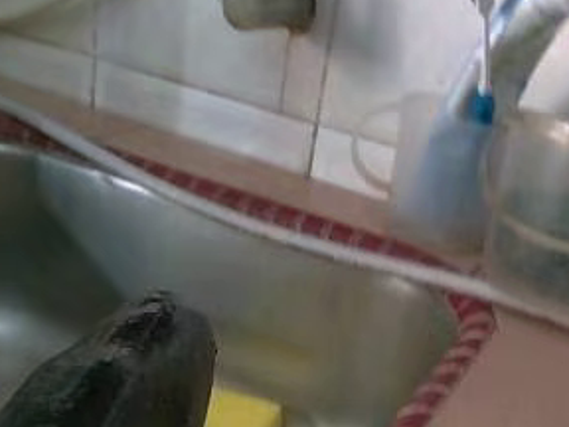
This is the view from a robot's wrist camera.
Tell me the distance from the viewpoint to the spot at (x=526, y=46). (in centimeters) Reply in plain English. From where the picture was taken, the spot at (x=526, y=46) is about 40.5 centimeters away.
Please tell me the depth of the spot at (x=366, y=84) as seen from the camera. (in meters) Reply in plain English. Along the camera's viewing axis, the spot at (x=366, y=84) is 0.530 meters out.
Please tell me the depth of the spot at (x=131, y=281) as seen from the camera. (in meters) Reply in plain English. Looking through the camera, the spot at (x=131, y=281) is about 0.546 meters away.
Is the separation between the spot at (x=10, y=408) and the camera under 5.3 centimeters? no
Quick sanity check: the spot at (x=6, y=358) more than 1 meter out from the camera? no
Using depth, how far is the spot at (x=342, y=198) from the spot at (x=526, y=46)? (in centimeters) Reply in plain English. The estimated distance from the spot at (x=526, y=46) to the spot at (x=342, y=198) is 16.9 centimeters.
